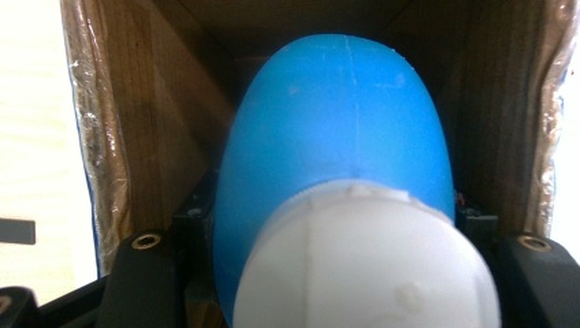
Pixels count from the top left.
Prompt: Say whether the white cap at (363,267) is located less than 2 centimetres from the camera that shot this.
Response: no

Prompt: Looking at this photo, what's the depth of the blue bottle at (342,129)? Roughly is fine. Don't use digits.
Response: six centimetres

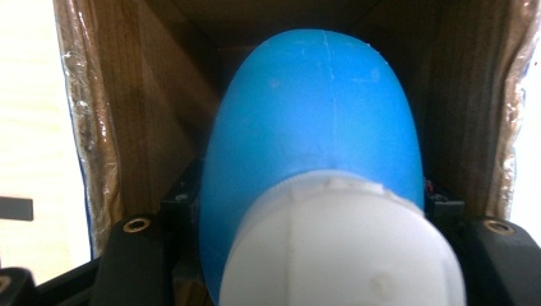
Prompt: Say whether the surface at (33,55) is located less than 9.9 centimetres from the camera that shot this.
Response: no

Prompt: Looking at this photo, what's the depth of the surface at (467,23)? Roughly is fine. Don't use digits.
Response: seven centimetres

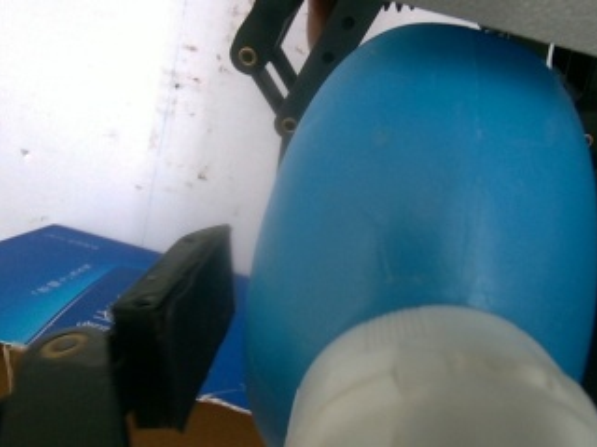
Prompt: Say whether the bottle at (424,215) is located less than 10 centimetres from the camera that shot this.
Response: yes

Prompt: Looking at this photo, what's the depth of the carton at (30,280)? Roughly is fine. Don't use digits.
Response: twenty-nine centimetres

